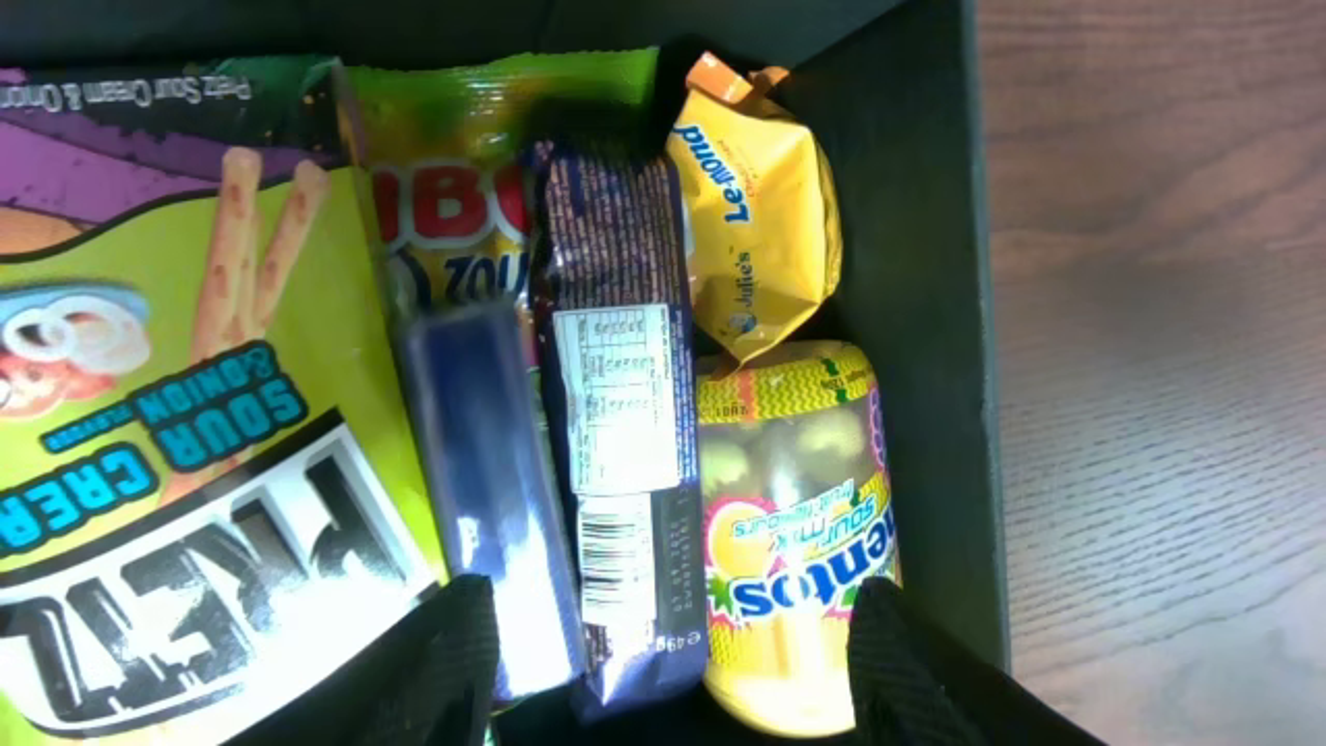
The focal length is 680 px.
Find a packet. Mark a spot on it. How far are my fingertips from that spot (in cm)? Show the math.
Where the fingertips would meet: at (660, 612), depth ≈ 9.5 cm
Packet: at (753, 166), depth ≈ 14.9 cm
Forward = object depth - fingertip depth = 14.9 - 9.5 = 5.4 cm
Right of the fingertips ≈ 2.0 cm
Down from the fingertips ≈ -8.0 cm
Total distance = √(forward² + right² + down²) = √(5.4² + 2.0² + (-8.0)²) = 9.9 cm
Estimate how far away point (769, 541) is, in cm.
15.0
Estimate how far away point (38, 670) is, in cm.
10.3
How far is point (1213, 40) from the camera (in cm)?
25.5
